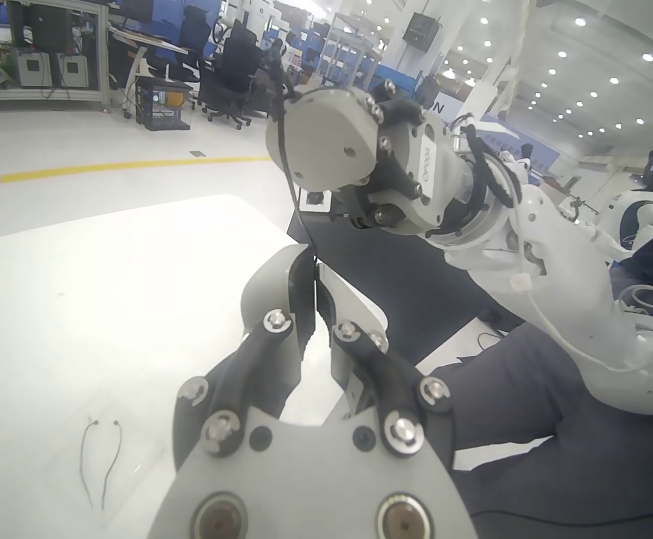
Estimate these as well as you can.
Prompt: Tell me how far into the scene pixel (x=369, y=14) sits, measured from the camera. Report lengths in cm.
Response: I'd say 511.9 centimetres.

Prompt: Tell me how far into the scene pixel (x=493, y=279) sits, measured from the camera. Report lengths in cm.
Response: I'd say 26.3 centimetres.

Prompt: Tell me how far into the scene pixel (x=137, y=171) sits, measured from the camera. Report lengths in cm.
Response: I'd say 181.5 centimetres.

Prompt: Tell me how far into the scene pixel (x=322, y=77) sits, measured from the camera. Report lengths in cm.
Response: I'd say 529.9 centimetres.

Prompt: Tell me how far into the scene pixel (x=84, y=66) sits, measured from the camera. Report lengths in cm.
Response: I'd say 200.1 centimetres.

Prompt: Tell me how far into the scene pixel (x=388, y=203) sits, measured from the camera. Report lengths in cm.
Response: I'd say 14.3 centimetres.

